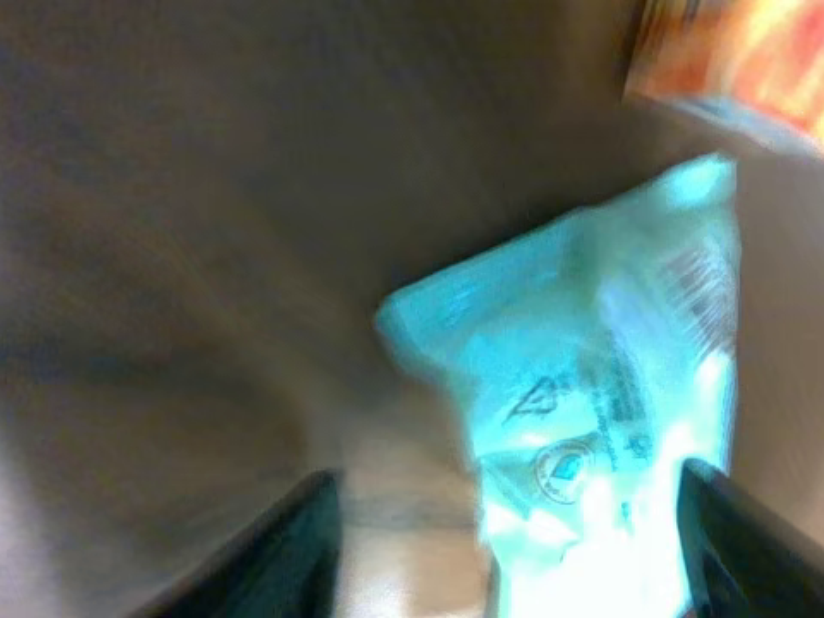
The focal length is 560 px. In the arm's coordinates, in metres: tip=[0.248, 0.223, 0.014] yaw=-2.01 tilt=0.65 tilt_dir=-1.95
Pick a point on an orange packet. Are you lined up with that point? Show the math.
Orange packet: pixel (788, 69)
Going straight down, the gripper lands at: (422, 441)
Error right in the picture ≈ 0.056 m
Error up in the picture ≈ 0.071 m
Picture right, in the arm's axes = (cos(yaw), sin(yaw)) = (cos(-2.01), sin(-2.01)) = (-0.425, -0.905)
Picture up, in the arm's axes = (-sin(yaw), cos(yaw)) = (0.905, -0.425)
Move = error right × picture right + error up × picture up = 0.056 × (-0.425, -0.905) + 0.071 × (0.905, -0.425) = (0.040, -0.081) m
Target = tip + move = (0.248, 0.223) + (0.040, -0.081) = (0.288, 0.142) m
Length of the move = √(0.040² + (-0.081)²) = 0.090 m
Lined up (within 0.02 m)? 0.090 ≥ 0.02, so no
